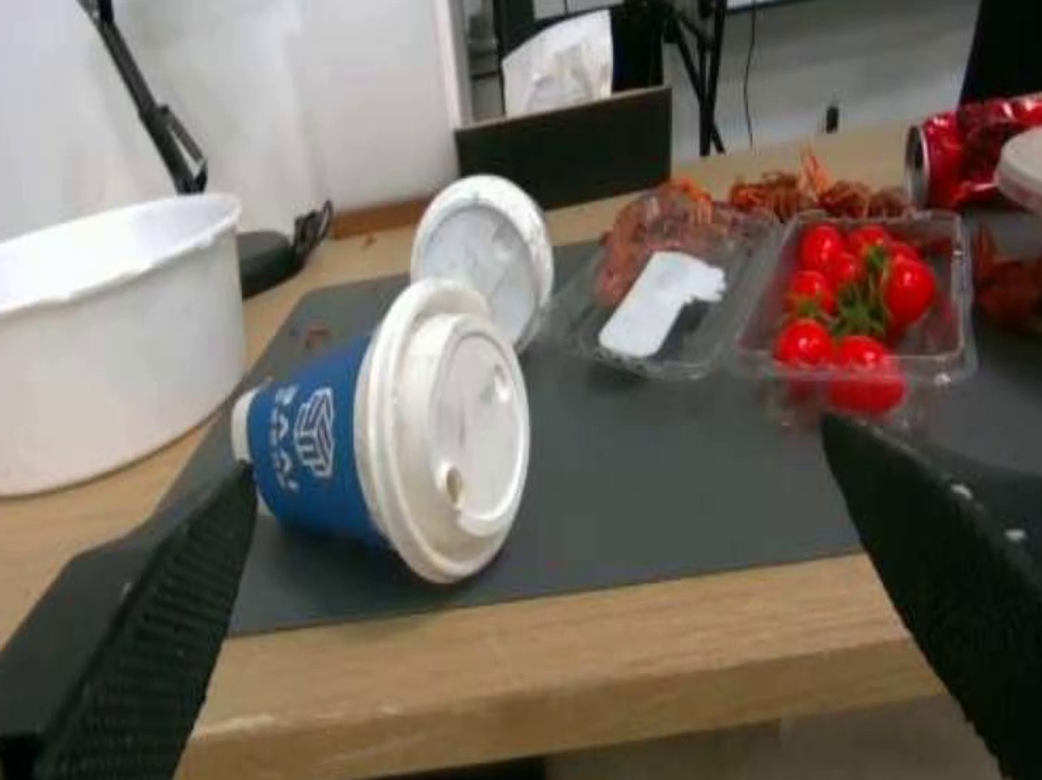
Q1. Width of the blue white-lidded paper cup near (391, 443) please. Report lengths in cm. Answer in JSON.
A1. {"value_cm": 11.2}

